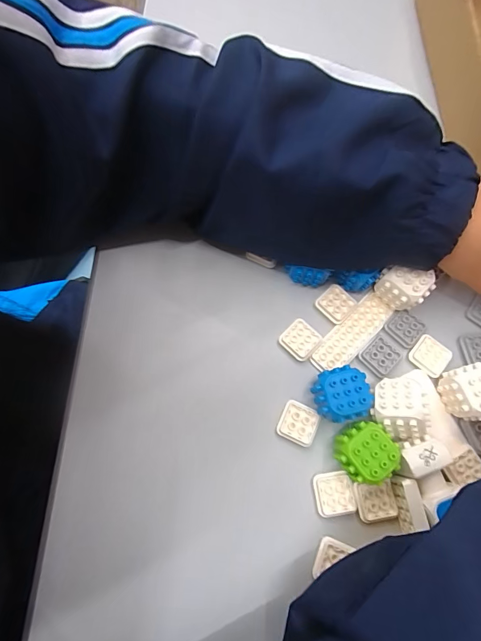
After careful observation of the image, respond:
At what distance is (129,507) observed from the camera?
246 mm

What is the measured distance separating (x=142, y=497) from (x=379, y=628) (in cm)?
16.3

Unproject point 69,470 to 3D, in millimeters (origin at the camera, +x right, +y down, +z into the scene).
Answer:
(-122, 107, 246)

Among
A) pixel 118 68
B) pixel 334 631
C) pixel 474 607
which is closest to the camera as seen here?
pixel 474 607

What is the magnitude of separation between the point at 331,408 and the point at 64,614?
0.221 m

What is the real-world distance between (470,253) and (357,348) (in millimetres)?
101

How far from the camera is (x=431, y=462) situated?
0.231 metres

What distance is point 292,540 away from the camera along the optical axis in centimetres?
24.2

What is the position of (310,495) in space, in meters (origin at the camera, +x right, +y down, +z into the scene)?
(0.050, 0.126, 0.249)

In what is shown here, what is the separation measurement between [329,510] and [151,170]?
26.0 centimetres

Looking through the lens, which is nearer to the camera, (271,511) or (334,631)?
(334,631)

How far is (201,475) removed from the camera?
25.6 cm

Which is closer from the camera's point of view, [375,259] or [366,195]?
[366,195]

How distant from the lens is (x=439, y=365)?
273mm

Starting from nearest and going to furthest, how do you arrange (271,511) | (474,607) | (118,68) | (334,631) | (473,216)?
1. (474,607)
2. (334,631)
3. (118,68)
4. (473,216)
5. (271,511)

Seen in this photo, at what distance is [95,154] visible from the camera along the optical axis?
216 millimetres

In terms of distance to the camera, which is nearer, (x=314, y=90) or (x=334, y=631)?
(x=334, y=631)

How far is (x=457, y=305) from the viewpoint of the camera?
296 mm

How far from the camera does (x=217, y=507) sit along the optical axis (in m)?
0.250

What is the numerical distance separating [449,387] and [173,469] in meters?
0.211

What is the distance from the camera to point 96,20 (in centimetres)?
19.3

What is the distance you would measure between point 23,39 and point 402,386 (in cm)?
28.8

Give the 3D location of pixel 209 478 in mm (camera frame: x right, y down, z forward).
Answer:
(-23, 116, 256)
